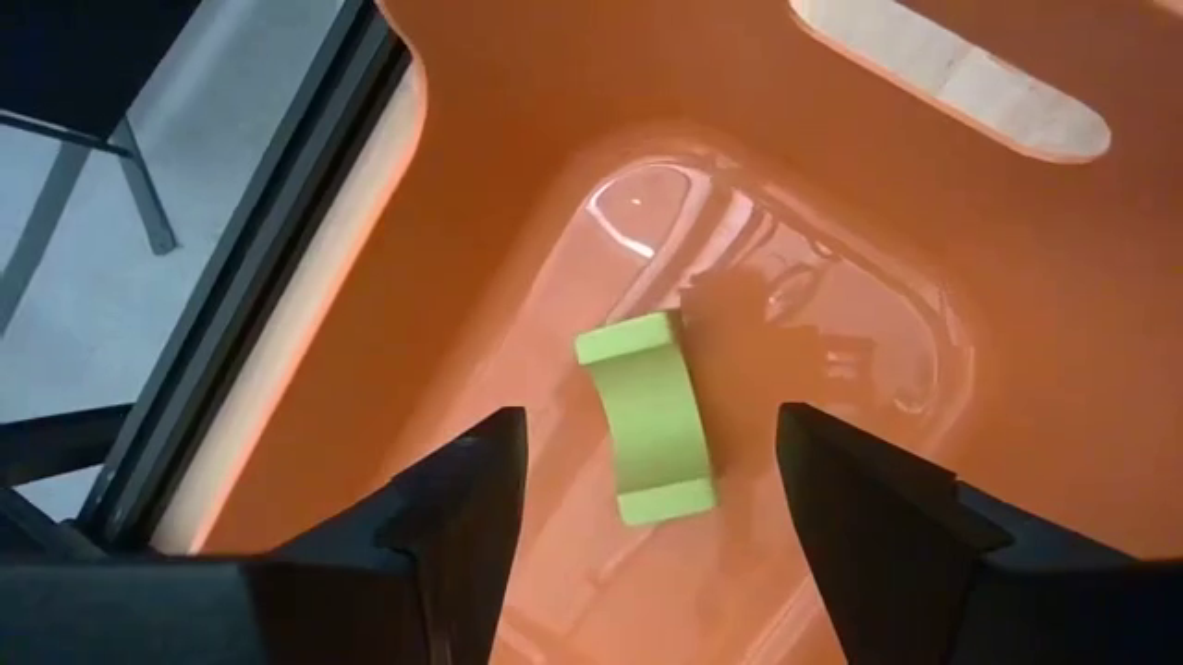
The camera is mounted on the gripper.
The light green arch block is roughly 0.029 m across.
End to end, the light green arch block spans about 0.061 m.
In camera coordinates, the light green arch block has a depth of 0.186 m.
